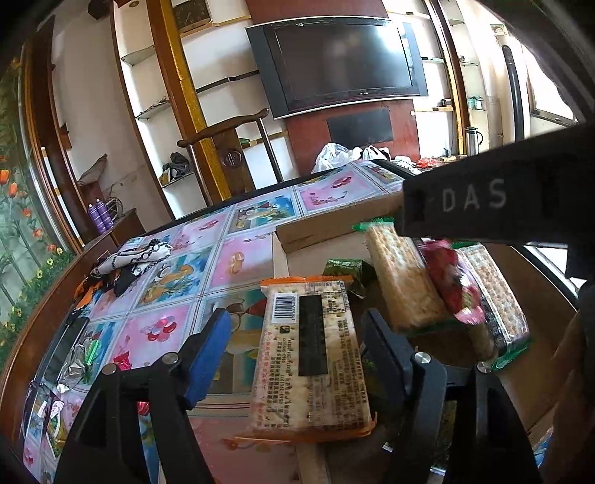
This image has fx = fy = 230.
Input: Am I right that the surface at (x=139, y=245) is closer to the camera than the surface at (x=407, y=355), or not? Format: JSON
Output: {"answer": false}
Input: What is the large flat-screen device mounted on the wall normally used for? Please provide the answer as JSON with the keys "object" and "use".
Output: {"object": "television", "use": "watching programmes and videos"}
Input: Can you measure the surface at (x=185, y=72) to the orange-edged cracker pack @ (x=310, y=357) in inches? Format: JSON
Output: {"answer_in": 65.2}
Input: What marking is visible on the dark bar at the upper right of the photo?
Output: The letters "DAS" are marked on the dark bar.
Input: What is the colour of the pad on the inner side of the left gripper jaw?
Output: The pad on the left gripper jaw is blue.
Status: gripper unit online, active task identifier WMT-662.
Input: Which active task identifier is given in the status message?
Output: WMT-662
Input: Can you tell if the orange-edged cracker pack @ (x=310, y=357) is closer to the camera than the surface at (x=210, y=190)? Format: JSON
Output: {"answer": true}
